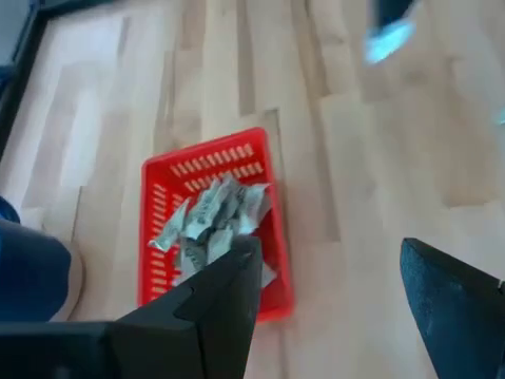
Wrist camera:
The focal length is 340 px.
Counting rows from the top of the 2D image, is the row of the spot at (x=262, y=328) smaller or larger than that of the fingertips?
larger
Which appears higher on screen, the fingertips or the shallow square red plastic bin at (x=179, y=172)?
the shallow square red plastic bin at (x=179, y=172)
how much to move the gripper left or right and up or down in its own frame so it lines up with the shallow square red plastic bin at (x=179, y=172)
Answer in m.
left by 0.120 m, down by 0.032 m
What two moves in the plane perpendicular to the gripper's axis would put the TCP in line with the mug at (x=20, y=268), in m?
left by 0.230 m, down by 0.090 m
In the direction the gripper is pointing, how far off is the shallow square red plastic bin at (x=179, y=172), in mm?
approximately 197 mm
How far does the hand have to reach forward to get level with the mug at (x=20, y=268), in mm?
approximately 130 mm
